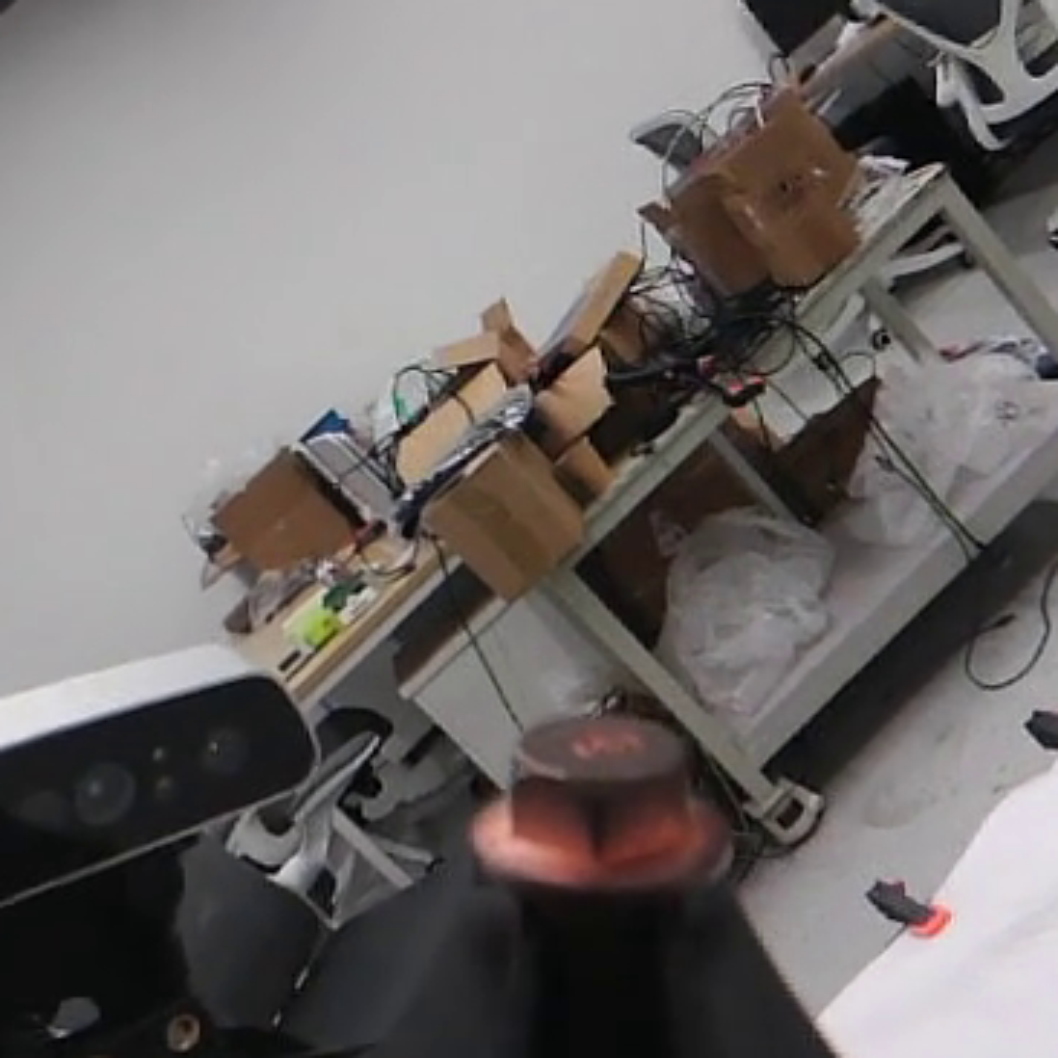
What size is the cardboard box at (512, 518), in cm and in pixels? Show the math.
Physical span ≈ 22.3 cm
Edge pixels: (465, 471), (557, 563)
Span in pixels = √((557 - 465)² + (563 - 471)²) = 130 px
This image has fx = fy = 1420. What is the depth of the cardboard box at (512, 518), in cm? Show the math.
Distance = focal length × physical span / span in pixels = 1420 × 22.3 / 130 = 243.6 cm
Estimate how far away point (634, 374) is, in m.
2.609
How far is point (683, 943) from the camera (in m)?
0.105
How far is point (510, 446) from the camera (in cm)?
242.5
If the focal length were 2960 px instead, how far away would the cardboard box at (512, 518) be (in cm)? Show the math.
Distance = focal length × physical span / span in pixels = 2960 × 22.3 / 130 = 507.8 cm
